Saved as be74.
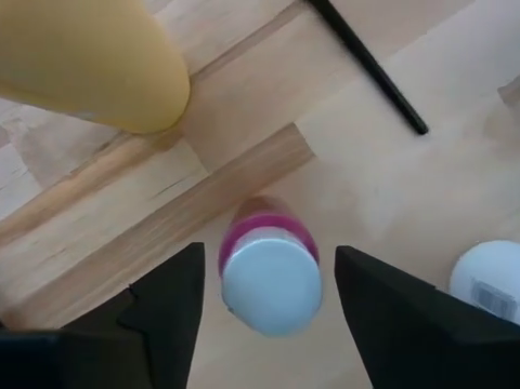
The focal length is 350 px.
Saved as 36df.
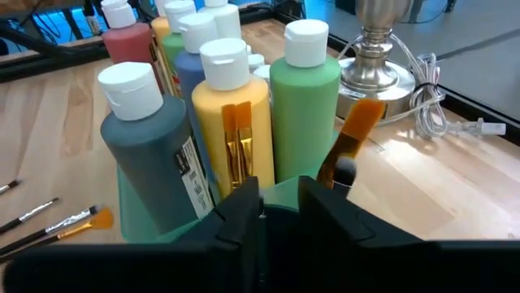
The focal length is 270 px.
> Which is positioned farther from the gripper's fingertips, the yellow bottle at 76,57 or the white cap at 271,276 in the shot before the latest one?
The yellow bottle
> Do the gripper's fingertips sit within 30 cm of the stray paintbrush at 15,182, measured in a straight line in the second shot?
No
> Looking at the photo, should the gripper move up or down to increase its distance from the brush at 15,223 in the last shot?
Up
